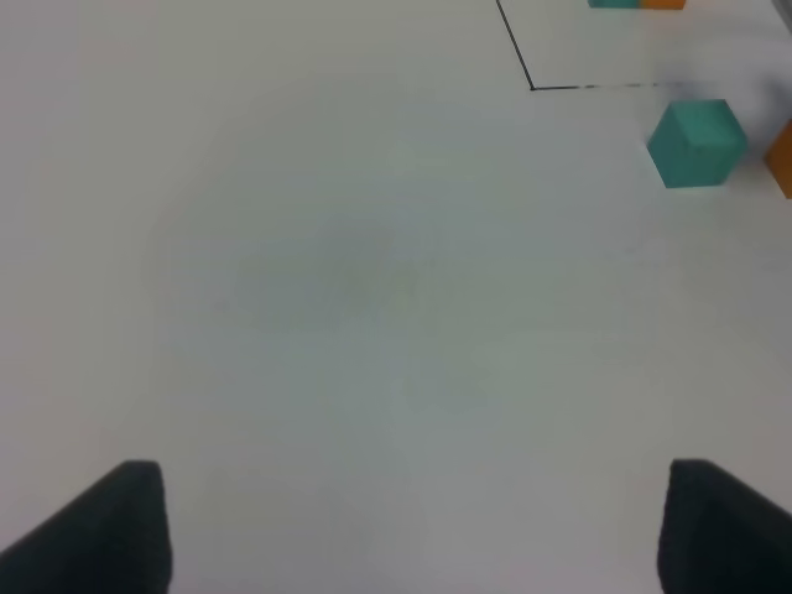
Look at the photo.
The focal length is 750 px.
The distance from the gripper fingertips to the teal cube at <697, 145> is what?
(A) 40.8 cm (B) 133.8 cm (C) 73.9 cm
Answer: (A) 40.8 cm
